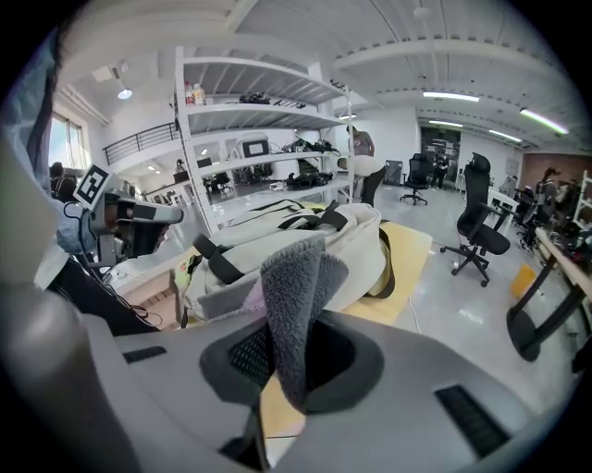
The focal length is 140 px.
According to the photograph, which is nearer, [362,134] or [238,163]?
[238,163]

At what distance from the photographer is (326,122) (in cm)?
142.4

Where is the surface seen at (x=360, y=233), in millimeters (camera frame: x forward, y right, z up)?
(176, 87, 9)

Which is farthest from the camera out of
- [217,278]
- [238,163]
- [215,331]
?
[238,163]

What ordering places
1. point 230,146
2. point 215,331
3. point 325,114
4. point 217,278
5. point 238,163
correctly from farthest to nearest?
point 230,146, point 325,114, point 238,163, point 217,278, point 215,331

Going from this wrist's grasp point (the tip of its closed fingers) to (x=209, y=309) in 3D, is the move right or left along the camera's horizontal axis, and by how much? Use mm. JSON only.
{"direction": "left", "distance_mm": 95}

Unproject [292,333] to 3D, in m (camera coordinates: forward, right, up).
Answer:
(0.067, -0.001, -0.050)

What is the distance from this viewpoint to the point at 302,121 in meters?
1.36

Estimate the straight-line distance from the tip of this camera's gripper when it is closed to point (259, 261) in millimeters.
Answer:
86

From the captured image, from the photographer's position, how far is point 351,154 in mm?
1740

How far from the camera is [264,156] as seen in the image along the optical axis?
3.338 ft

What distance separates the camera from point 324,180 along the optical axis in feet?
5.39

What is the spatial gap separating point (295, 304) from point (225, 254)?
0.502ft

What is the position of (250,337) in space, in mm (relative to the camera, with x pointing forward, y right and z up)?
(64, -24, -52)

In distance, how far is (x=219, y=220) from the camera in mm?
972

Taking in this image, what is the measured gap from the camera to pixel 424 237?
319mm

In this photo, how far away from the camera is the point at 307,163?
4720mm

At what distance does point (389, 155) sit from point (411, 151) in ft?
2.42

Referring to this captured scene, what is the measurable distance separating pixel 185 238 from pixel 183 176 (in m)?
1.28

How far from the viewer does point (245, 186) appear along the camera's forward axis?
205.70 inches

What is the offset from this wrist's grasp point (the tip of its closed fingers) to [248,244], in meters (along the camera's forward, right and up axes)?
(0.102, -0.064, 0.046)

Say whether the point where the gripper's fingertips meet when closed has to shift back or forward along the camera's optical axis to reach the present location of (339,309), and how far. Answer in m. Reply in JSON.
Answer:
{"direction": "forward", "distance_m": 0.071}

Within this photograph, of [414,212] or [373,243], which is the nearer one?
[373,243]

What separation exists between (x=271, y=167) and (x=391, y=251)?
5.23 meters

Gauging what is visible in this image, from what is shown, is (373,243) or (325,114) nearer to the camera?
(373,243)

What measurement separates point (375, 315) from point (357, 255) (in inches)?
4.30

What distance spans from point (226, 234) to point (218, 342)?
0.997ft
